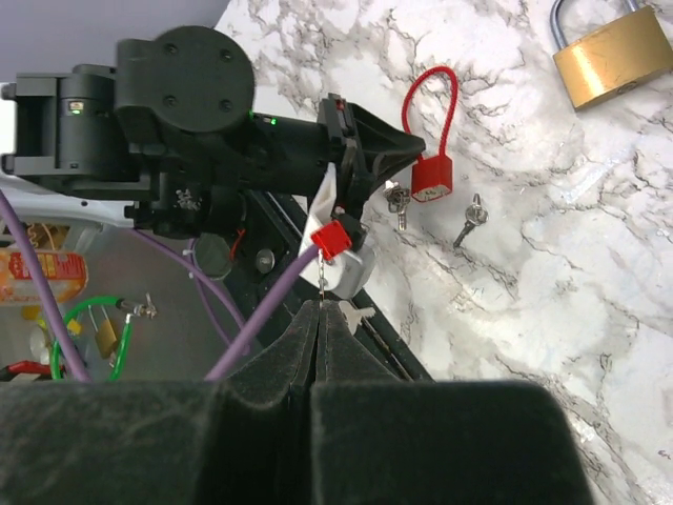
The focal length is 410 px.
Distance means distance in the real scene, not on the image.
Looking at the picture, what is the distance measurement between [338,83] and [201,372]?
0.413 meters

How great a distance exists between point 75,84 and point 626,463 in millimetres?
443

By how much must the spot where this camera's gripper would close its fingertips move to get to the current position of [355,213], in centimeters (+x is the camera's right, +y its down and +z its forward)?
(1.8, -5.0, 15.1)

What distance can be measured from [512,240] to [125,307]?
1.916 ft

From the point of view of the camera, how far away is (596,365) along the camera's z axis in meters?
0.313

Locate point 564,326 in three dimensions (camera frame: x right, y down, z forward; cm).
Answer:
(17.9, 5.7, 32.7)

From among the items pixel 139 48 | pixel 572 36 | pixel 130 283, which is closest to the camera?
pixel 139 48

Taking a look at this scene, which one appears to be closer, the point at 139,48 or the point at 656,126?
the point at 139,48

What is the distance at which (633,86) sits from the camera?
0.305 meters

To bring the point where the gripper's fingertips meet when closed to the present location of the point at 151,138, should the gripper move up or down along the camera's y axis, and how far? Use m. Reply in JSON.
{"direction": "up", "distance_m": 0.085}

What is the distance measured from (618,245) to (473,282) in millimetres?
114

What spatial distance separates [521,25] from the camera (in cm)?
35.6

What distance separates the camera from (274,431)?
47 mm

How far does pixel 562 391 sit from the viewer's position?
0.325 m

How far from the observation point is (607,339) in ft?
1.016

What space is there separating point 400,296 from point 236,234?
9.44 inches

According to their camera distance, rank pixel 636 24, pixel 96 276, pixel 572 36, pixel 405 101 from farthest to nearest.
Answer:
1. pixel 96 276
2. pixel 405 101
3. pixel 572 36
4. pixel 636 24

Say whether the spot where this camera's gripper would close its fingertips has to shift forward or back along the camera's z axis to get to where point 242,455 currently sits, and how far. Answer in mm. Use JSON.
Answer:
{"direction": "back", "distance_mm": 105}

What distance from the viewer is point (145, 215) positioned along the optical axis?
1.320ft

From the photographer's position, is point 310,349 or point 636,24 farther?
point 636,24

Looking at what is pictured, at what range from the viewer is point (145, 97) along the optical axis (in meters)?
0.200

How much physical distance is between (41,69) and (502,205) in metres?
0.613

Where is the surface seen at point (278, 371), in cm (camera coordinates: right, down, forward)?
(-1.2, 2.4, 8.4)

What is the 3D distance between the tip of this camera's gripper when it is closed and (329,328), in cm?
3.7

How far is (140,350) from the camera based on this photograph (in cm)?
64.6

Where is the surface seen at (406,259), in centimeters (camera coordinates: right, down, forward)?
(6.6, 0.4, 40.6)

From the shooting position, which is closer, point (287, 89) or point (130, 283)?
point (287, 89)
